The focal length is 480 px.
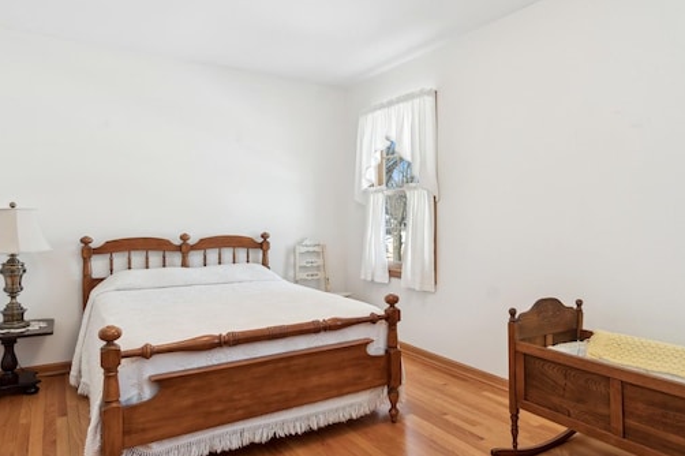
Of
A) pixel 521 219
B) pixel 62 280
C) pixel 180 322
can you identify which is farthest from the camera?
pixel 62 280

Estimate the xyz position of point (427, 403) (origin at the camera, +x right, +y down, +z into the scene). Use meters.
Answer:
(0.56, 1.15, 3.15)

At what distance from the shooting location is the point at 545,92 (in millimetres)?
3094

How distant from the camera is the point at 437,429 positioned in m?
2.75

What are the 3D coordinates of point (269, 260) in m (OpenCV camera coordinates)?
(-0.72, 0.32, 4.88)

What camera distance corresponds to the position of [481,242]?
358 centimetres

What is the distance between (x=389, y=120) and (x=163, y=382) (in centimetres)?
304

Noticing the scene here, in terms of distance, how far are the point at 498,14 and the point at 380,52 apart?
1130 millimetres

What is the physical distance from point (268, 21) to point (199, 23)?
0.51m

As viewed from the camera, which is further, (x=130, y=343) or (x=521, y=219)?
(x=521, y=219)

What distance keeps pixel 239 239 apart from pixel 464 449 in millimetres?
2907

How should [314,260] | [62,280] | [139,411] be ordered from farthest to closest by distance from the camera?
[314,260] > [62,280] > [139,411]

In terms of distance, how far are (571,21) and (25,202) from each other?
4.13 metres

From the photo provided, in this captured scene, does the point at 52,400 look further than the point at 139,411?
Yes

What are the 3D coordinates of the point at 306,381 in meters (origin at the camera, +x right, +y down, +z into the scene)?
(-0.19, 0.82, 2.62)

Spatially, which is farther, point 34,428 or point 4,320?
point 4,320

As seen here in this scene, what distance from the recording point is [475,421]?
284cm

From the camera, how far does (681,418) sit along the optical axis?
175cm

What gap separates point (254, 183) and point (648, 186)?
3.43 m

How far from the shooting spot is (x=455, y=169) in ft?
12.5

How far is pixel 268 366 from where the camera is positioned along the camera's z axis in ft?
8.23

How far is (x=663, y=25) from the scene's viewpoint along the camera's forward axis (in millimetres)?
2445

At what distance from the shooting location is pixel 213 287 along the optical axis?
398cm
